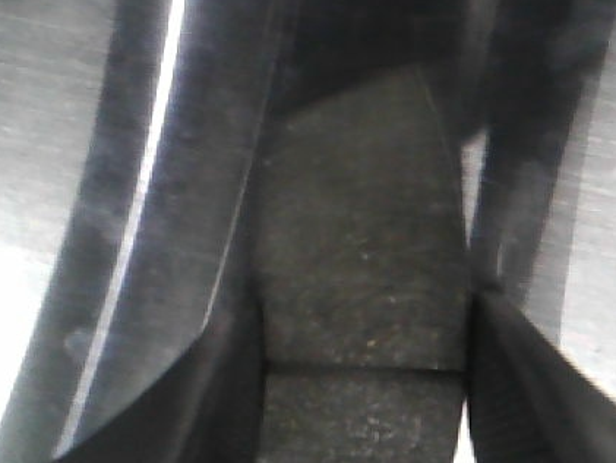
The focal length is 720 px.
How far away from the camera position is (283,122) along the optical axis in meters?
0.124

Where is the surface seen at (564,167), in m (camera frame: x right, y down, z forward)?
(0.047, -0.012, 0.129)

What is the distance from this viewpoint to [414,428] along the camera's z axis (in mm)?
114

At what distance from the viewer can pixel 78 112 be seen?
0.140 m

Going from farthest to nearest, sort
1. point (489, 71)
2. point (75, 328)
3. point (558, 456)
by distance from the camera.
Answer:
point (75, 328)
point (489, 71)
point (558, 456)

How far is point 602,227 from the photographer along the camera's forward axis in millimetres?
132

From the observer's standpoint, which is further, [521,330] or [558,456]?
[521,330]

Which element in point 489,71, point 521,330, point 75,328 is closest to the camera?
point 521,330

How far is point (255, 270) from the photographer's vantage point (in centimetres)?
11.6

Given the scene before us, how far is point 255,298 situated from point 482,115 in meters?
0.052

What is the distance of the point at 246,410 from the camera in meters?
0.104

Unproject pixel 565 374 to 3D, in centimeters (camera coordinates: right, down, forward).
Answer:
(3.2, 1.8, 9.0)

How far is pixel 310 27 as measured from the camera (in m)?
0.129

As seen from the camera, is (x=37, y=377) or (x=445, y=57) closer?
(x=445, y=57)

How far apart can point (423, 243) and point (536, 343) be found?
0.078 feet

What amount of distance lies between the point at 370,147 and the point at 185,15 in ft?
0.144

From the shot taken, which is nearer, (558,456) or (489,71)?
(558,456)

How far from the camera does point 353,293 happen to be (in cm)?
11.3

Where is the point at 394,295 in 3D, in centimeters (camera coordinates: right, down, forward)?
(1.3, 1.0, 11.3)

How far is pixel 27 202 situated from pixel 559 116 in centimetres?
10.3

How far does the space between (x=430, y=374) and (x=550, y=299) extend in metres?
0.037

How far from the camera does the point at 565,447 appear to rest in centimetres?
7.5

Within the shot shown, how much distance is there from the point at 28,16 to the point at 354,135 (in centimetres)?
6.6
